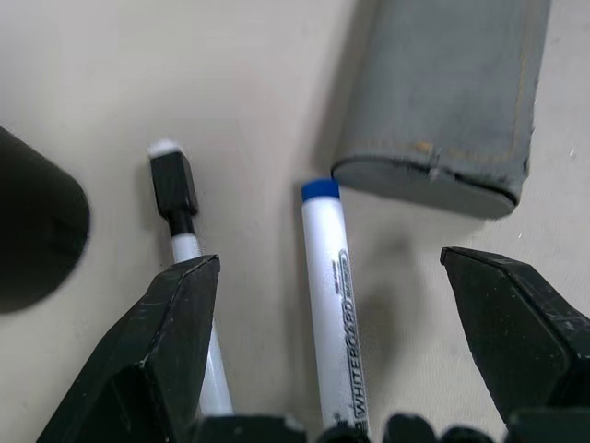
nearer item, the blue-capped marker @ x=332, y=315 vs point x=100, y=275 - The blue-capped marker @ x=332, y=315.
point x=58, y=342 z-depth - 13 centimetres.
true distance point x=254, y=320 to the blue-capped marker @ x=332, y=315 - 3 centimetres.
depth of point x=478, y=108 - 11 centimetres.
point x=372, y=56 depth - 12 centimetres.
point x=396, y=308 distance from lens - 12 centimetres.
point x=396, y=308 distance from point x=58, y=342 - 12 centimetres.
